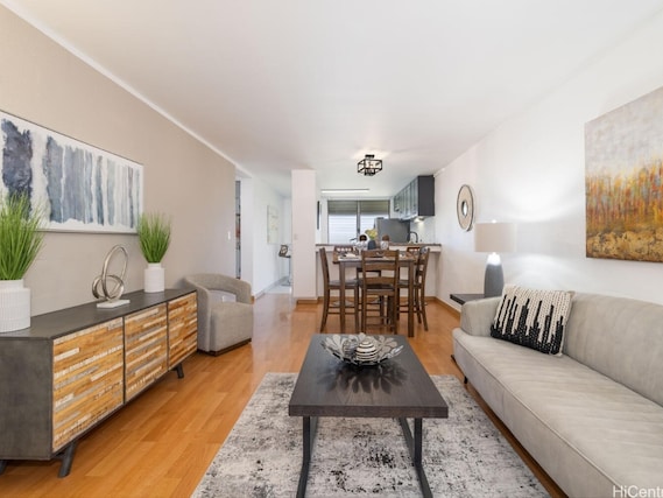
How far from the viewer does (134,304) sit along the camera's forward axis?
6.99ft

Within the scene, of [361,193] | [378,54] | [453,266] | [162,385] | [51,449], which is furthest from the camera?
[361,193]

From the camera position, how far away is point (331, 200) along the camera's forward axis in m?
9.22

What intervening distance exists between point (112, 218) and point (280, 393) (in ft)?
6.00

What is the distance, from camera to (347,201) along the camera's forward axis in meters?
9.24

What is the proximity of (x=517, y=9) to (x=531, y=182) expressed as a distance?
5.25ft

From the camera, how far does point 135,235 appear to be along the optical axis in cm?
267

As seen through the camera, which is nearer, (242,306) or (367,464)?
(367,464)

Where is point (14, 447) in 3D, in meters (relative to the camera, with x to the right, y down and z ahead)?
(-1.42, 0.89, 1.41)

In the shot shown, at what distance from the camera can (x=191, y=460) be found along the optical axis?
162 centimetres

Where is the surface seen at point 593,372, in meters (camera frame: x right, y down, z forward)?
(1.43, 0.67, 1.67)

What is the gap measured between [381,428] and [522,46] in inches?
100

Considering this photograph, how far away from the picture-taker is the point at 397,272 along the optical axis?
3600 millimetres

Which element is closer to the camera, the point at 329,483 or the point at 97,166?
the point at 329,483

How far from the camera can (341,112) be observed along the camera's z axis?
3005mm

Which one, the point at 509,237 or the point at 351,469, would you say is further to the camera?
the point at 509,237

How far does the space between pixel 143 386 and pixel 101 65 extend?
2.26 meters

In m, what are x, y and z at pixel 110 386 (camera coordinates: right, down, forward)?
(-1.22, 0.76, 1.74)

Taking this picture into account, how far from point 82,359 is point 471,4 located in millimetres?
2705

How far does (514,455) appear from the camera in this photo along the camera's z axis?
1.60m

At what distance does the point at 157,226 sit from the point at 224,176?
6.82 ft

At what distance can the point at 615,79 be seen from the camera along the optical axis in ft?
6.37

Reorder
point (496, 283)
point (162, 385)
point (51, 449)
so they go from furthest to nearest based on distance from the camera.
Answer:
1. point (496, 283)
2. point (162, 385)
3. point (51, 449)
